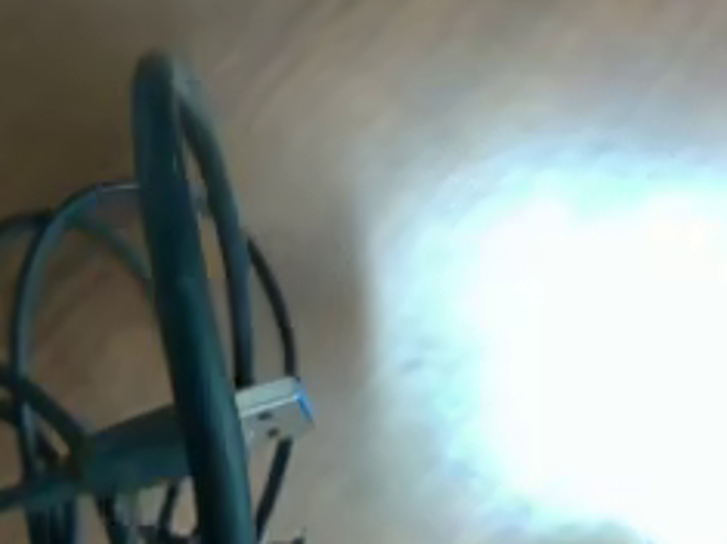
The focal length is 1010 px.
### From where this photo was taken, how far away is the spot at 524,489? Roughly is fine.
Maybe 42 centimeters.

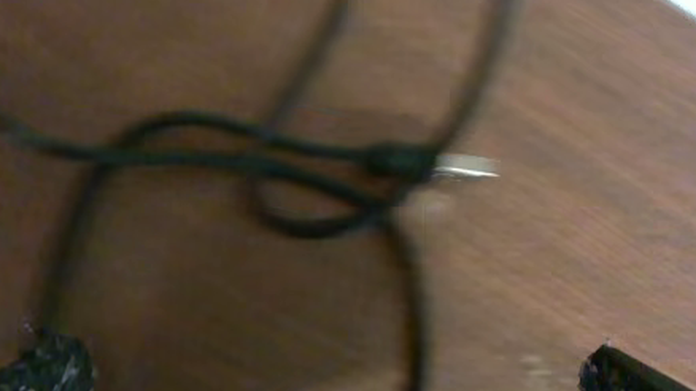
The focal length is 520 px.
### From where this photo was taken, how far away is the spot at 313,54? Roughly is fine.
Maybe 14 centimeters.

